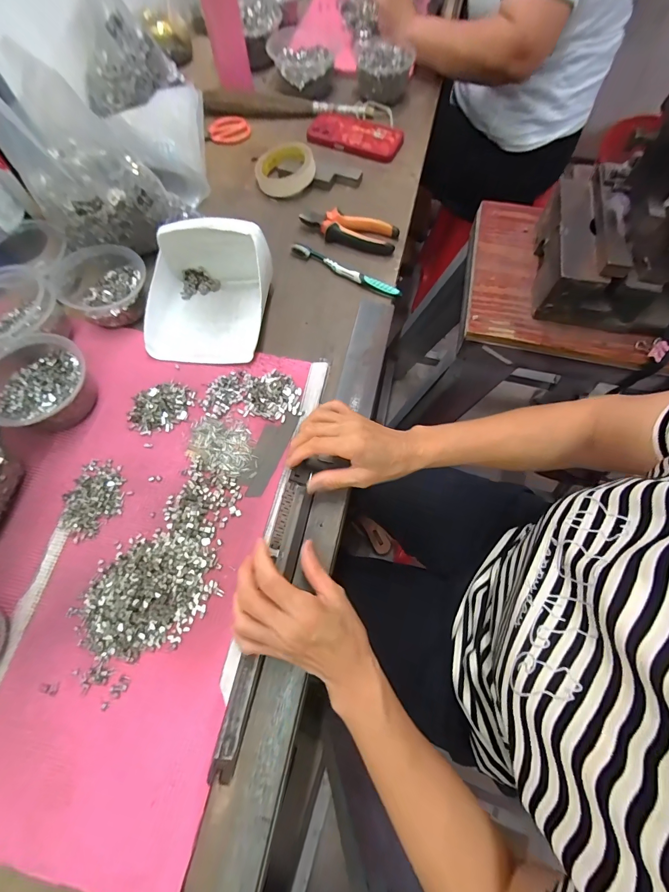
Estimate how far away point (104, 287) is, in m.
0.46
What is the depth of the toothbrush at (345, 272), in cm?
52.5
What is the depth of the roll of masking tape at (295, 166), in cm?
60.4
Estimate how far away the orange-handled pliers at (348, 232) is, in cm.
55.5
